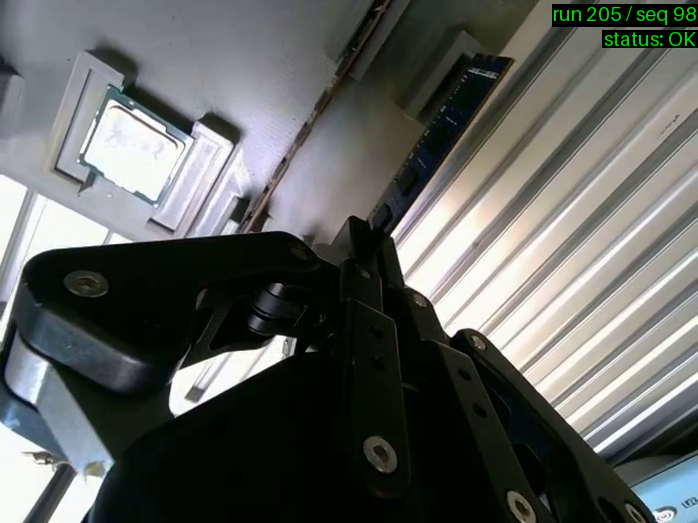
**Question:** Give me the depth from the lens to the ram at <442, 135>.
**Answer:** approx. 5 inches

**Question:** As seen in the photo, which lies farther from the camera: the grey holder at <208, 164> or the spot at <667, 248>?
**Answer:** the spot at <667, 248>

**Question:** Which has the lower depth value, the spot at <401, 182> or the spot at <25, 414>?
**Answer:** the spot at <25, 414>

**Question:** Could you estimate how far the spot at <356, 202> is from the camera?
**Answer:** approx. 8 inches

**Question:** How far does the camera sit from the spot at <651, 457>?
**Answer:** approx. 11 inches

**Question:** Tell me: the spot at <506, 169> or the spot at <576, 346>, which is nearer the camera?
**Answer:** the spot at <506, 169>

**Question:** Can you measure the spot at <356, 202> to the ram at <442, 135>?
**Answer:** approx. 3 inches

